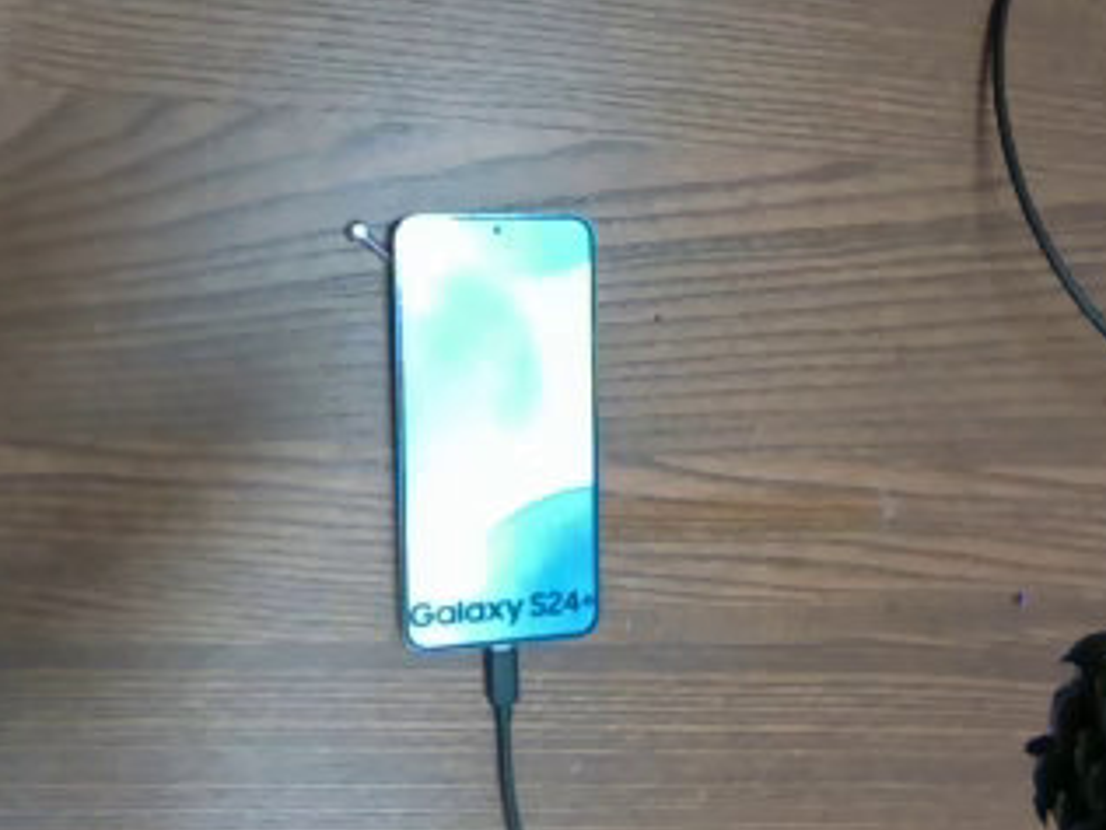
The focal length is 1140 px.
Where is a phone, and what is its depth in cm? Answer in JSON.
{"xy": [495, 429], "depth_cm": 41.5}
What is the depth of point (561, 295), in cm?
41.9
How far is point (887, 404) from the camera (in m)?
0.458
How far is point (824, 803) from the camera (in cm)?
45.7
